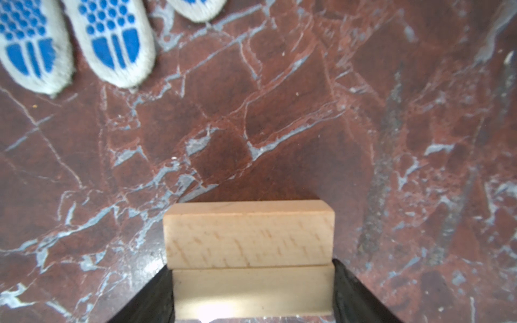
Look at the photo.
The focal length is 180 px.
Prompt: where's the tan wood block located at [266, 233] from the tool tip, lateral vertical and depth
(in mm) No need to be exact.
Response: Right 7mm, up 27mm, back 5mm

